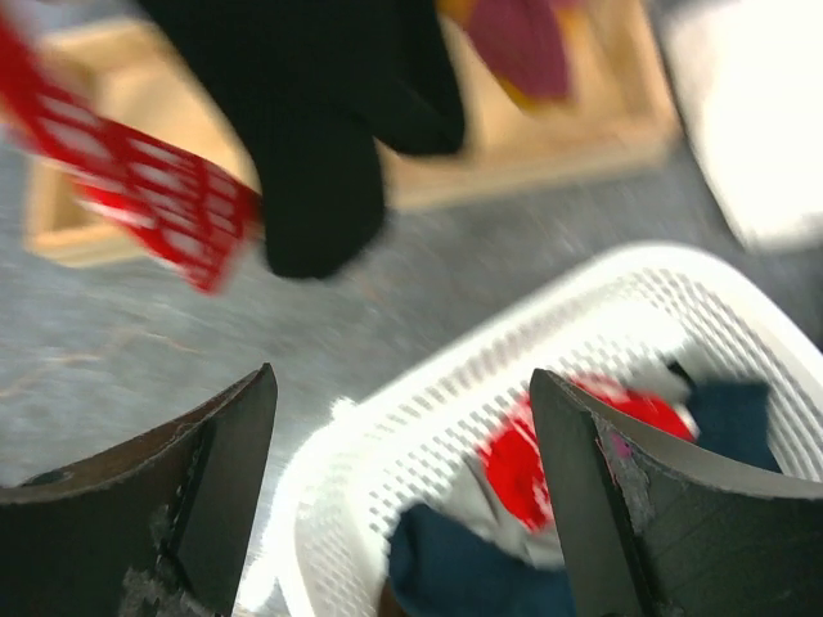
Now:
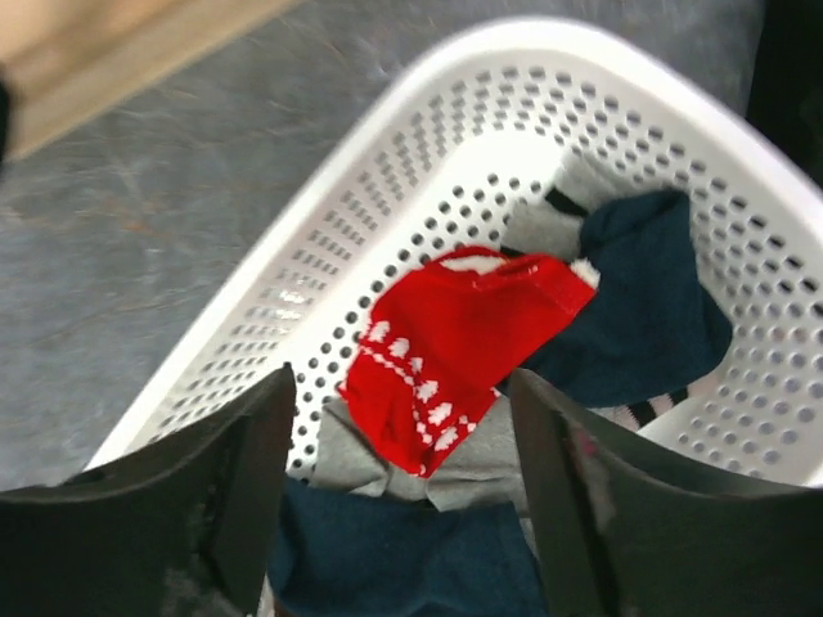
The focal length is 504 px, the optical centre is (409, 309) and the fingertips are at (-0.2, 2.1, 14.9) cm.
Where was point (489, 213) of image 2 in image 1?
[620, 360]
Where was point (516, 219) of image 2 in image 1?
[643, 375]
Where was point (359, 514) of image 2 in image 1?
[469, 546]
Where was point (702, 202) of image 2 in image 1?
[777, 390]
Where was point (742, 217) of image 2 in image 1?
[803, 407]
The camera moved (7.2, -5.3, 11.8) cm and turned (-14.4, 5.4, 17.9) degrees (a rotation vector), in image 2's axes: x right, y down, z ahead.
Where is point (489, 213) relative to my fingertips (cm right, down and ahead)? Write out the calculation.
Same point in image 1: (620, 360)
Lens distortion: small
Without the rotation = (620, 360) rotated by (14.4, -5.4, -17.9) degrees = (556, 175)
Disparity in x = 556 - 489 = 67 px
Pixels from centre = 556 - 409 = 147 px
Depth = (focal length * move right - pixels from centre * move ahead) / disparity = (504 * 7.2 - 147 * 11.8) / 67 = (3628.8 - 1734.6) / 67 = 1894.2 / 67 = 28.3 cm
Right of the camera = (x - centre x) * depth / focal length = (489 - 409) * 28.3 / 504 = 4.5 cm
Down from the camera = (y - centre y) * depth / focal length = (213 - 309) * 28.3 / 504 = -5.4 cm
Offset = (right, down, depth) - fingertips = (4.5, -5.4, 28.3) - (-0.2, 2.1, 14.9) = (4.7, -7.5, 13.4) cm
Between the fingers? no
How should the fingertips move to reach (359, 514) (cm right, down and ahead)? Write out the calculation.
Same point in image 1: (469, 546)
Lens distortion: small
Without the rotation = (469, 546) rotated by (14.4, -5.4, -17.9) degrees = (464, 385)
Disparity in y = 385 - 514 = -129 px
Pixels from centre = 385 - 309 = 76 px
Depth = (focal length * move down - pixels from centre * move ahead) / disparity = (504 * (-5.3) - 76 * 11.8) / (-129) = (-2671.2 - 896.8) / (-129) = -3568 / (-129) = 27.7 cm
Right of the camera = (x - centre x) * depth / focal length = (359 - 409) * 27.7 / 504 = -2.7 cm
Down from the camera = (y - centre y) * depth / focal length = (514 - 309) * 27.7 / 504 = 11.3 cm
Offset = (right, down, depth) - fingertips = (-2.7, 11.3, 27.7) - (-0.2, 2.1, 14.9) = (-2.5, 9.2, 12.8) cm
Between the fingers? no
